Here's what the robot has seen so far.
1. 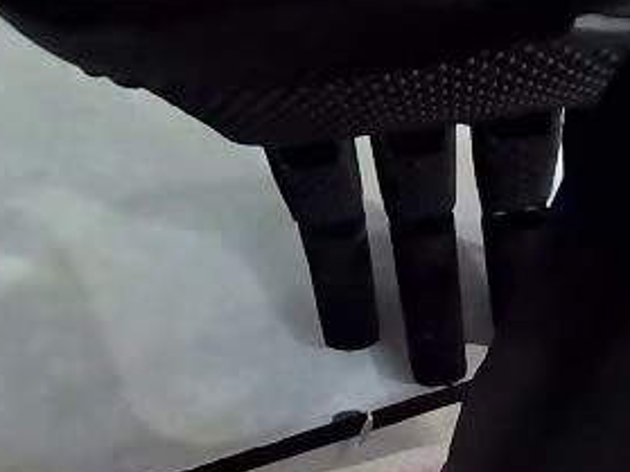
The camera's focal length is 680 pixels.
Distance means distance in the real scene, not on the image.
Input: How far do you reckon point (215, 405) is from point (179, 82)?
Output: Around 0.154 meters
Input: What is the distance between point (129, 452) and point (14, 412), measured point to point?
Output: Around 0.034 meters
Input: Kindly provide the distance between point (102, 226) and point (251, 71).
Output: Around 0.164 meters
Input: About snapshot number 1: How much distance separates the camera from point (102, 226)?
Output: Around 0.223 meters
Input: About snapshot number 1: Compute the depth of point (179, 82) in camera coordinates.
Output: Around 0.074 meters
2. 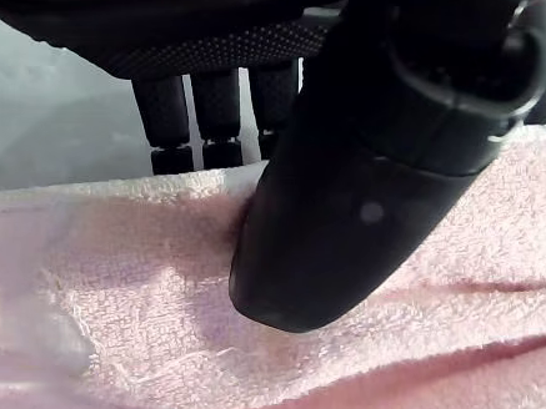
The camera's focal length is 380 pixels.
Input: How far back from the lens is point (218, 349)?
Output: Around 0.115 meters
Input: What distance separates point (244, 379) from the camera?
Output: Around 0.119 meters
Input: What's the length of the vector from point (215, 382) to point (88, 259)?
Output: Around 0.055 meters
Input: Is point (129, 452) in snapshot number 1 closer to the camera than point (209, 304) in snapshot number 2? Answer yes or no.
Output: No
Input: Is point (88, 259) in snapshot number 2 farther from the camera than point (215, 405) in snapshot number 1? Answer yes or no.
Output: No
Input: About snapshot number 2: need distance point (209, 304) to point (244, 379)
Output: Around 0.029 meters
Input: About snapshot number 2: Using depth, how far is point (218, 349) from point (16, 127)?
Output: Around 0.179 meters
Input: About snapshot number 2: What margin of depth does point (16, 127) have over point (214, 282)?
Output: Around 0.102 meters
